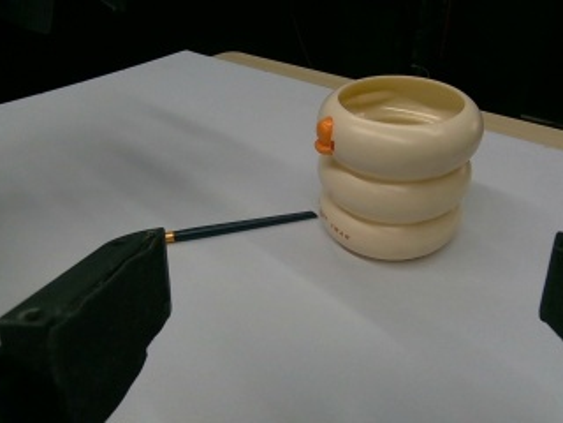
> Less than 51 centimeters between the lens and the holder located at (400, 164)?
Yes.
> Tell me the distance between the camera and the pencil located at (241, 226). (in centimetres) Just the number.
29.6
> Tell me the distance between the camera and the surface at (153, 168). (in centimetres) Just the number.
38.5
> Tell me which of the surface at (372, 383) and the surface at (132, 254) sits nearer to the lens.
surface at (132, 254)
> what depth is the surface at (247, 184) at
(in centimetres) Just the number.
34.7
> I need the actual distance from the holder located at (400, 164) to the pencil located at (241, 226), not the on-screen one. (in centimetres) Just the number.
13.7
